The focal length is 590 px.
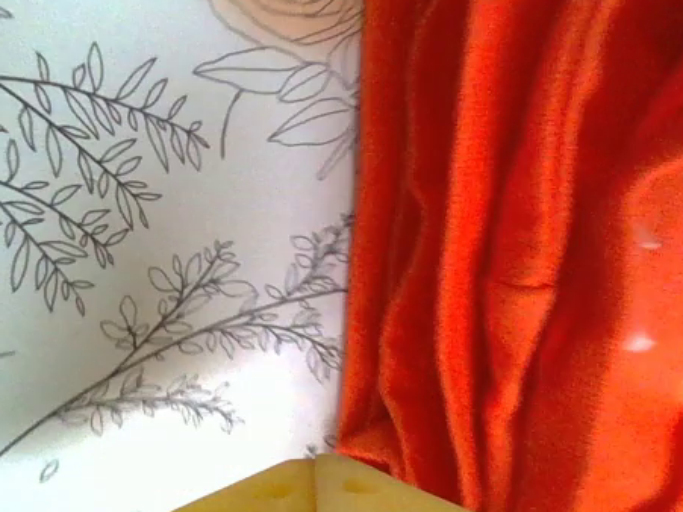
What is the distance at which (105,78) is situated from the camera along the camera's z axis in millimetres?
89

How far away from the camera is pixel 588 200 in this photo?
0.104 m

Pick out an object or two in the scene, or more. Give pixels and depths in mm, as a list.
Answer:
- rumpled cloth [542, 211]: 100 mm

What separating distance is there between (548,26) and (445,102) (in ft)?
0.064

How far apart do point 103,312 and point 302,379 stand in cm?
4.3

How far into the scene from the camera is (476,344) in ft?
0.357

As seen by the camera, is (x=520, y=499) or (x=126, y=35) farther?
(x=520, y=499)

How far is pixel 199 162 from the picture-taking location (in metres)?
0.100

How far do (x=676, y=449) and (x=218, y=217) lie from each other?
0.401 ft

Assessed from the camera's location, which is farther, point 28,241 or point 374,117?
point 374,117

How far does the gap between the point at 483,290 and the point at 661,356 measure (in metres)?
0.052

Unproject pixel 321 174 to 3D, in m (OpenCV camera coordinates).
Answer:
(-0.004, -0.015, 0.113)

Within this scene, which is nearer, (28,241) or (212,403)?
(28,241)

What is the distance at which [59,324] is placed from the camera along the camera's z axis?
9.4 cm

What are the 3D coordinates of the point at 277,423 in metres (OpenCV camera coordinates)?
(-0.013, 0.035, 0.121)

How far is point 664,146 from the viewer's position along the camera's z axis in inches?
4.02

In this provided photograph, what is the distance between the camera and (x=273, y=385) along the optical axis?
4.65 inches

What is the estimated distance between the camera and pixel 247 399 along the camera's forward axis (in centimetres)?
11.6
